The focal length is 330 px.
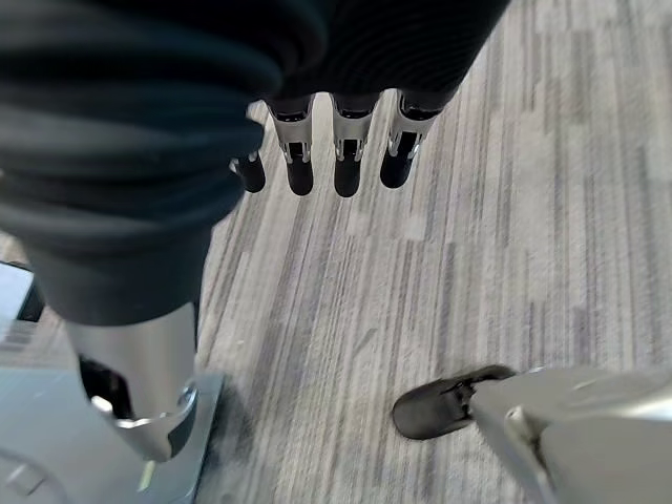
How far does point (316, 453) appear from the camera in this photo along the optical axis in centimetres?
48.9

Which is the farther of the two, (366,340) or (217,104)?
(366,340)

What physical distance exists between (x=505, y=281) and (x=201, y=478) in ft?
1.82

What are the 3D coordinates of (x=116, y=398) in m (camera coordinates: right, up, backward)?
(-0.047, -0.030, -0.076)

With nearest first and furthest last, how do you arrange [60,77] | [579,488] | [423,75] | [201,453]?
[60,77] → [423,75] → [579,488] → [201,453]

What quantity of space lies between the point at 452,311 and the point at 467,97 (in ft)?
1.29

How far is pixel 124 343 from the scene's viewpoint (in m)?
0.06

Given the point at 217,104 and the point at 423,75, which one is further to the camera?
the point at 423,75

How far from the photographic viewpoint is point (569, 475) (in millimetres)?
124

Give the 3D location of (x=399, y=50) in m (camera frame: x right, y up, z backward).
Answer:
(0.017, 0.048, -0.073)

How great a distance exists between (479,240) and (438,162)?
15.9 centimetres

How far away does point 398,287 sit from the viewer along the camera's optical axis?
0.53 m

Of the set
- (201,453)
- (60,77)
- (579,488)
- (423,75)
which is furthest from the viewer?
(201,453)

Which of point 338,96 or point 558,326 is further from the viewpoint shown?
point 558,326

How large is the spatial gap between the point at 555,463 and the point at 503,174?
1.673 feet

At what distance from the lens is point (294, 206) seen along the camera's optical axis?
63.2 cm

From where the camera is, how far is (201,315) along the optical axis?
2.024ft

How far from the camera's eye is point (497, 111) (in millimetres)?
574

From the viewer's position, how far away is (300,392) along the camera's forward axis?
521 mm

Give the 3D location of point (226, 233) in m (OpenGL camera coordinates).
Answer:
(-0.190, 0.071, -0.663)

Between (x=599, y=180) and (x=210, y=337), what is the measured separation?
676 millimetres

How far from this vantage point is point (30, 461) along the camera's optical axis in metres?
0.26

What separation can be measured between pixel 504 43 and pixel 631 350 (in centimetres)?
55.7
